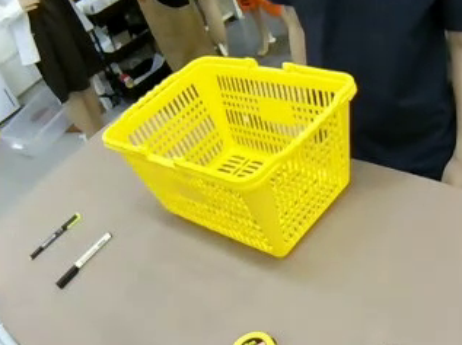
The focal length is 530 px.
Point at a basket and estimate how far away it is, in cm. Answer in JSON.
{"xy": [238, 143], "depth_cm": 99.1}
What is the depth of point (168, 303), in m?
0.795
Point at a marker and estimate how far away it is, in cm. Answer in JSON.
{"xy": [70, 274], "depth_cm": 89.9}
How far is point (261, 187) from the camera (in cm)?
65.0
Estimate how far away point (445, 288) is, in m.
0.675
